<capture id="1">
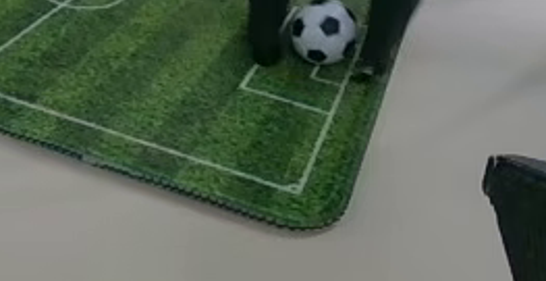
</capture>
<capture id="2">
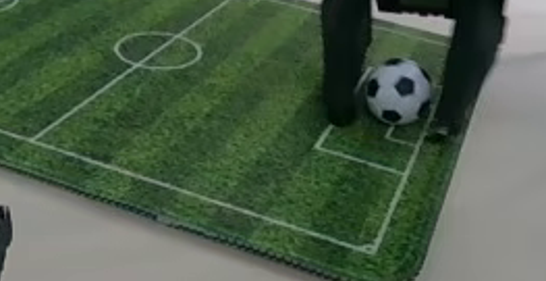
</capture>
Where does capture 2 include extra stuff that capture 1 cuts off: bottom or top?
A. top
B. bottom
A. top

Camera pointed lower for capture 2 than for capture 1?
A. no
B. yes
A. no

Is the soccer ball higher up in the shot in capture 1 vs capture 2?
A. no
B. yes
B. yes

